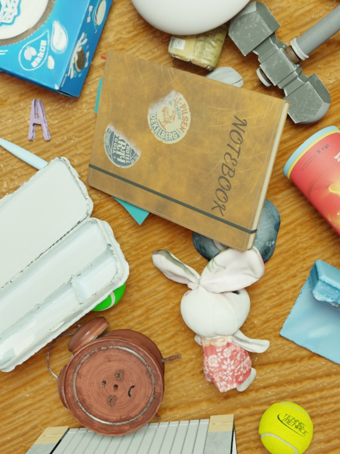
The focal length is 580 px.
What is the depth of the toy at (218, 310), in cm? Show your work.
Opposite edges: (227, 248), (227, 391)
Real size ≈ 16.9 cm
Size in pixels = 391 − 248 = 143 px
Distance = focal length × real size / size in pixels = 580 × 16.9 / 143 = 68.5 cm
